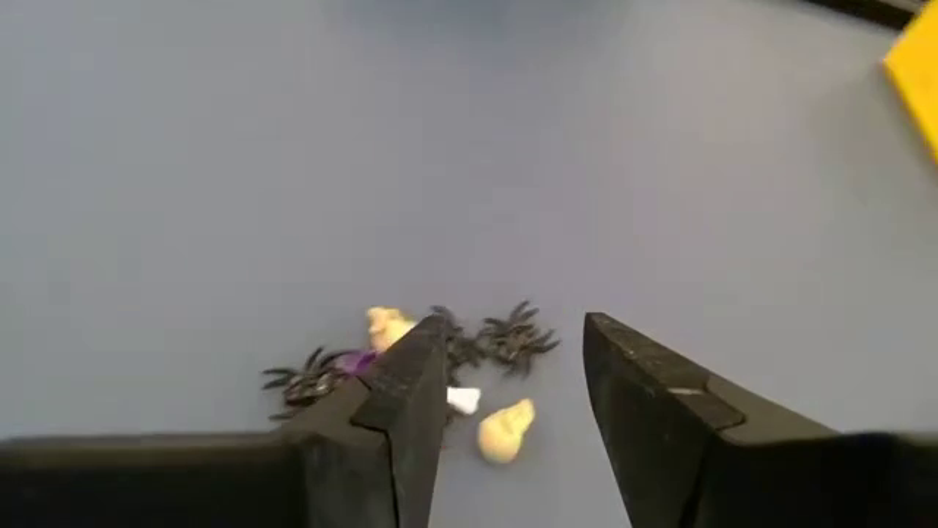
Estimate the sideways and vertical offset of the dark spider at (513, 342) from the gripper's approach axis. right: 0.3 inches and down: 1.6 inches
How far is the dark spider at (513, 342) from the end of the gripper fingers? 3.2 inches
